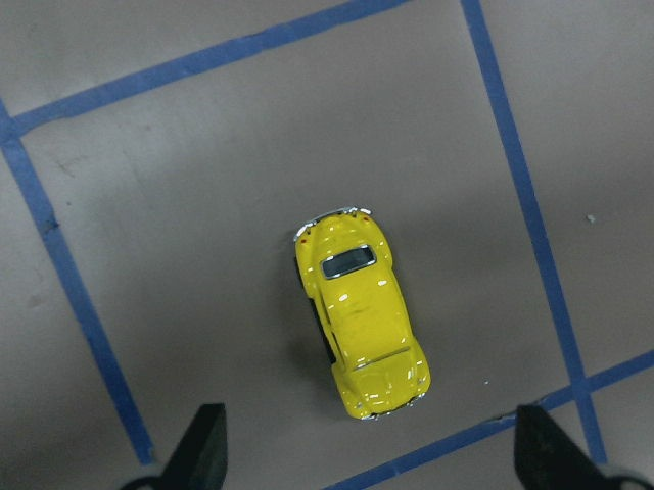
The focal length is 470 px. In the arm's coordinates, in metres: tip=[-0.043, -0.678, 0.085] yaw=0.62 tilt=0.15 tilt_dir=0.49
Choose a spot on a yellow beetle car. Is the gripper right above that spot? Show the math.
Yellow beetle car: pixel (380, 370)
Spot straight below the gripper: (337, 354)
Error right in the picture: about 0.020 m
Error up in the picture: about -0.010 m
Picture right, in the arm's axes = (cos(yaw), sin(yaw)) = (cos(0.62), sin(0.62)) = (0.814, 0.581)
Picture up, in the arm's axes = (-sin(yaw), cos(yaw)) = (-0.581, 0.814)
Move = error right * picture right + error up * picture up = 0.020 * (0.814, 0.581) + (-0.010) * (-0.581, 0.814) = (0.022, 0.003) m
Target = tip + move = (-0.043, -0.678) + (0.022, 0.003) = (-0.021, -0.675) m
Distance to move = sqrt(0.022^2 + 0.003^2) = 0.022 m
Lined up (within 0.02 m)? 0.022 >= 0.02, so no
